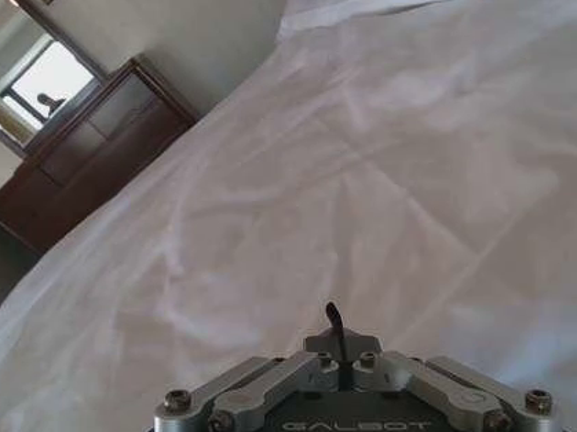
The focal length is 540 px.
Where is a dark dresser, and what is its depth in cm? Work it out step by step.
Pixel: (132, 117)
Opposite edges: (8, 231), (167, 86)
Apparent size = sqrt((167 - 8)**2 + (231 - 86)**2) = 215 px
Physical size ~ 115.5 cm
Distance = focal length * physical size / apparent size = 540 * 115.5 / 215 = 290.1 cm
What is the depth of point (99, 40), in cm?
308.8
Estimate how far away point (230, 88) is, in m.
3.32
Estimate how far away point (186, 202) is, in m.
0.74
